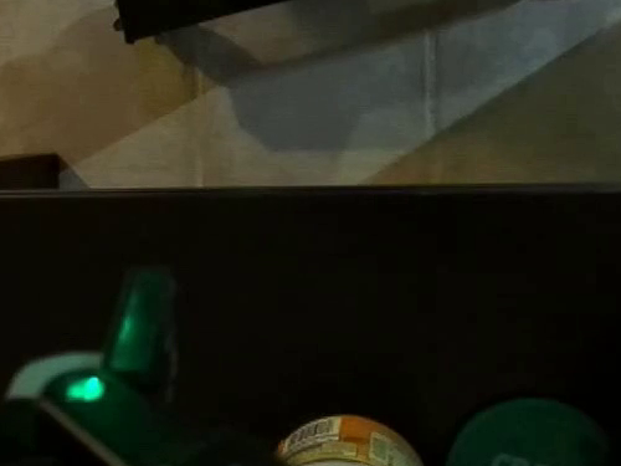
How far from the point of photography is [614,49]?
113.4cm

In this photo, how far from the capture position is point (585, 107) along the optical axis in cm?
114.8

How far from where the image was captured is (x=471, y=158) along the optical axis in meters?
1.170

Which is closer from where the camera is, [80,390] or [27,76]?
[80,390]

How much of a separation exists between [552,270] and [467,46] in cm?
75.7

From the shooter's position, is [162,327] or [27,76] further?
[27,76]

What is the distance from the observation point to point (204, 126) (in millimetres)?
1198

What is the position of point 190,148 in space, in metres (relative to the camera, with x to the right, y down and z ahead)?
(-0.161, -0.113, 1.205)

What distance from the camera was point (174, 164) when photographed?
1210mm

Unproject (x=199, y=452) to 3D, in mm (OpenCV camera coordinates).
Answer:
(-12, 23, 96)

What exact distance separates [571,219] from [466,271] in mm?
54

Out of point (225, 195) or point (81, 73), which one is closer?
point (225, 195)

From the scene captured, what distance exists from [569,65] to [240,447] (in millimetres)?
1117

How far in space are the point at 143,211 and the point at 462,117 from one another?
2.522 ft

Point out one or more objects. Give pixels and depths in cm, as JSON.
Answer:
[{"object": "dark table", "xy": [499, 246], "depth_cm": 44.2}, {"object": "orange tin", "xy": [357, 446], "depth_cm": 42.3}, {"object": "round green lid", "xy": [529, 452], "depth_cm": 45.3}]

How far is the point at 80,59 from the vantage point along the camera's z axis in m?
1.204

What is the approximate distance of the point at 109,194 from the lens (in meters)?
0.463

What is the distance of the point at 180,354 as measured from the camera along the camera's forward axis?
46.8 centimetres
